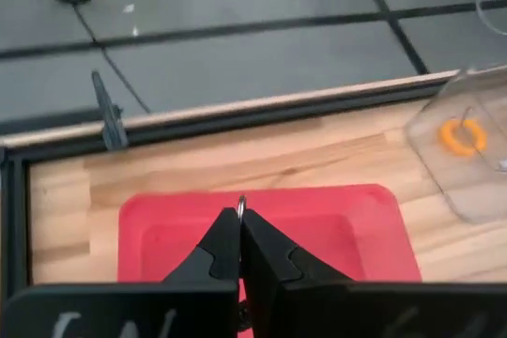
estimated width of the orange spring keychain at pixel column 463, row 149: 0.063 m.
